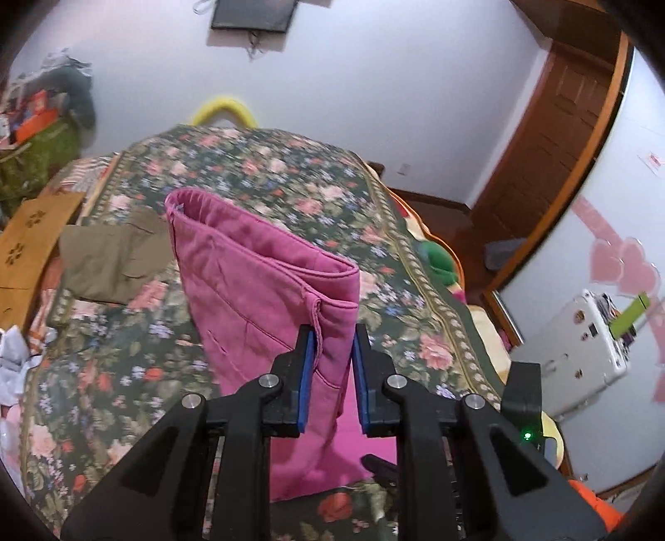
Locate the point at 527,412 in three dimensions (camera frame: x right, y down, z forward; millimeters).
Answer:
(111, 83, 96)

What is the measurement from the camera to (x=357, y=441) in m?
0.194

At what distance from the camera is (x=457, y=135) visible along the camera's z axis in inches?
63.52

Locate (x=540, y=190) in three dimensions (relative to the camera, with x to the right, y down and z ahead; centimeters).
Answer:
(159.1, -59.5, 140.5)

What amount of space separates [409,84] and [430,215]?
3.423 ft

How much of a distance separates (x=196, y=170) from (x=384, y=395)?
656 mm

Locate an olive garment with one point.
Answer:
[108,261]

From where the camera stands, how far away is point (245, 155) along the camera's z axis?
0.612 metres

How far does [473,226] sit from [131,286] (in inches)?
95.35

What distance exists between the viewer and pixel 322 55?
102.9 centimetres

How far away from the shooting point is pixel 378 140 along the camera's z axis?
5.046 ft

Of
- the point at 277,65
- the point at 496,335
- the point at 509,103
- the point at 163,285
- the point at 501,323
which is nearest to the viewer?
the point at 163,285

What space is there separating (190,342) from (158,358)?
44 mm

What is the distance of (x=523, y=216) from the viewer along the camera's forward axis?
159.5 cm

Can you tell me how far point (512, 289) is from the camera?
117.1 cm

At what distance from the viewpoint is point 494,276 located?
1.597 meters

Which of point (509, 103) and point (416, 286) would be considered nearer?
point (416, 286)

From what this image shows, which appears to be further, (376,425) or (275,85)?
(275,85)
